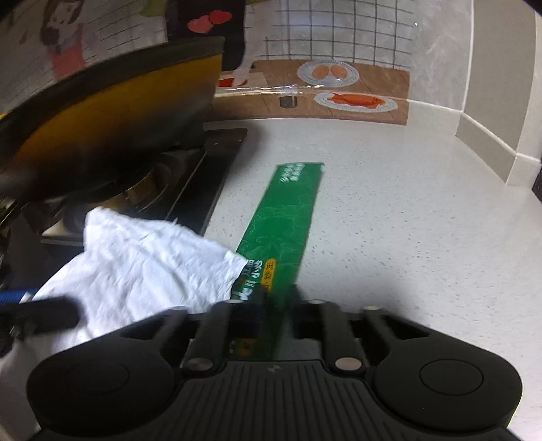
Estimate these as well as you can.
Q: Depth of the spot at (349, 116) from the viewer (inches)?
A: 17.6 inches.
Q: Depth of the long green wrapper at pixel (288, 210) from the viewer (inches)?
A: 9.3 inches.
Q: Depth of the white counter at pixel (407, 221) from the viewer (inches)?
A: 9.2 inches.
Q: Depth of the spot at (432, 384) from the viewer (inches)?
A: 1.6 inches.
